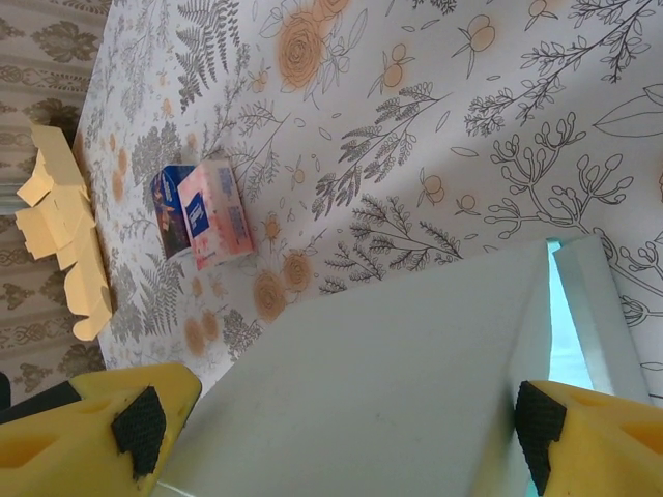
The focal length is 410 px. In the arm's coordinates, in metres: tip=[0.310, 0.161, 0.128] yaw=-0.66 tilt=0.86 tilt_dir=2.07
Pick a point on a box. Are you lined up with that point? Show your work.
Box: at (394, 352)
Going straight down, the gripper lands at: (402, 370)
Error right in the picture ≈ -0.011 m
Error up in the picture ≈ -0.001 m
Picture right, in the arm's axes = (cos(yaw), sin(yaw)) = (cos(-0.66), sin(-0.66)) = (0.790, -0.613)
Picture up, in the arm's axes = (-sin(yaw), cos(yaw)) = (0.613, 0.790)
Move = error right × picture right + error up × picture up = -0.011 × (0.790, -0.613) + (-0.001) × (0.613, 0.790) = (-0.009, 0.006) m
Goal = tip + move = (0.310, 0.161) + (-0.009, 0.006) = (0.301, 0.167) m
Length of the move = √((-0.009)² + 0.006²) = 0.011 m
Lined up (within 0.02 m)? 0.011 < 0.02, so yes
